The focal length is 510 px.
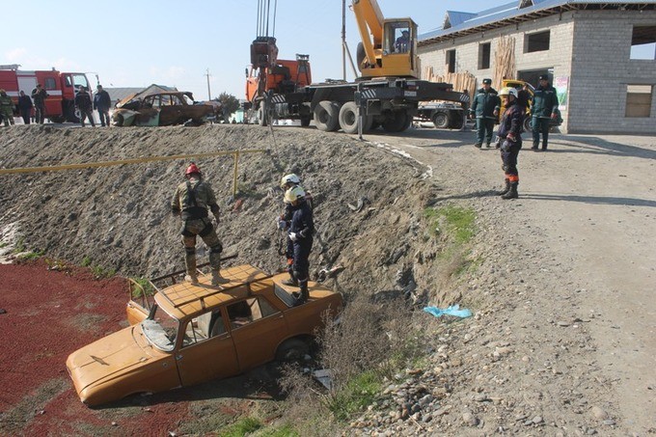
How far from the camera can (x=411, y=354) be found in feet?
17.4

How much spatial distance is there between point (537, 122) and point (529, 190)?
4.08m

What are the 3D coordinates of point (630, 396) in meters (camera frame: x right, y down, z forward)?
(2.36, 1.39, 3.98)

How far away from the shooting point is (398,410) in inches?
174

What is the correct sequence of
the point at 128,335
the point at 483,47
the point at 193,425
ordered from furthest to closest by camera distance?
the point at 483,47
the point at 128,335
the point at 193,425

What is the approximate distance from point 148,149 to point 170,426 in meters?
12.2

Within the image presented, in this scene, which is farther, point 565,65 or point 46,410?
point 565,65

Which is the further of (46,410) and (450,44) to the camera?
(450,44)

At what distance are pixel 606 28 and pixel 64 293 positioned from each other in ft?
76.0

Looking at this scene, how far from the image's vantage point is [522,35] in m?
25.4

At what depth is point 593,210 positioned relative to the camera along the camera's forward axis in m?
8.37

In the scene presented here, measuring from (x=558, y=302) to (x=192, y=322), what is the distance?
4.41 meters

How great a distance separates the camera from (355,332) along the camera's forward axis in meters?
5.82

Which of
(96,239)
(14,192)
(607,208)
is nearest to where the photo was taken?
(607,208)

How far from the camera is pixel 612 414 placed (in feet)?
12.6

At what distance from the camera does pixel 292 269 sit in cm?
760

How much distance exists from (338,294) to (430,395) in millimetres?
3177

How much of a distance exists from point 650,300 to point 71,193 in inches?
591

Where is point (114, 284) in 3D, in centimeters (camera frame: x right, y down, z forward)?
(-487, 149, 1161)

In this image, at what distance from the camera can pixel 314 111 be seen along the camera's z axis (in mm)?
16844

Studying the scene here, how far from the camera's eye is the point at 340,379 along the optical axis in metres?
5.29

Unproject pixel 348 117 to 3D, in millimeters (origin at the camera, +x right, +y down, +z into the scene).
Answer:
(634, -3095, 15578)
